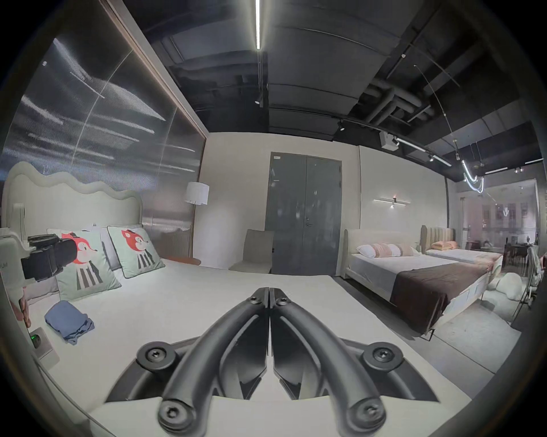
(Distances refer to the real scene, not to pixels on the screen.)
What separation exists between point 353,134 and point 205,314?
4.02 meters

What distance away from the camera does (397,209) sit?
2.98m

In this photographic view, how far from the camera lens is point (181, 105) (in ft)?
5.85

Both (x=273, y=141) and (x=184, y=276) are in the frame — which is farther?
(x=273, y=141)

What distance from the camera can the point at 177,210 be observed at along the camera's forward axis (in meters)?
2.28

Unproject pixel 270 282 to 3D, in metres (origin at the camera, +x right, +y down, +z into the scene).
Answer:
(-0.020, 0.464, 1.144)

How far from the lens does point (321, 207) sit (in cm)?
297.3

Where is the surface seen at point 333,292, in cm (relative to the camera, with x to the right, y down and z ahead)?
(40.6, 49.4, 97.3)

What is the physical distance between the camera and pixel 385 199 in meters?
2.98

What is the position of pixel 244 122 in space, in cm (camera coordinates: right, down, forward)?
(-61.2, -203.2, 297.9)

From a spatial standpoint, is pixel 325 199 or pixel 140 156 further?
pixel 325 199

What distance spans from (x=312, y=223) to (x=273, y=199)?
2.837 feet

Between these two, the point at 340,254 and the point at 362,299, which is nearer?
the point at 362,299

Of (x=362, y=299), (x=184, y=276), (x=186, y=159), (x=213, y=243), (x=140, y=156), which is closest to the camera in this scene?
(x=184, y=276)

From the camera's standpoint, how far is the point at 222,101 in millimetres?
3020

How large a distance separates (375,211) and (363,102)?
242.3cm

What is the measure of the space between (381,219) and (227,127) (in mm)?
3776

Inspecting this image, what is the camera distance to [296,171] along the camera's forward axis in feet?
9.78

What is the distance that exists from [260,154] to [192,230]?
1.96 m

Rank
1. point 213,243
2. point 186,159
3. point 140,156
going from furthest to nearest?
point 213,243, point 186,159, point 140,156

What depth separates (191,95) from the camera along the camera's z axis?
2685mm

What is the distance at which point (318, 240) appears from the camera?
9.692 ft

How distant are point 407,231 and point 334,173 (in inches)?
89.73
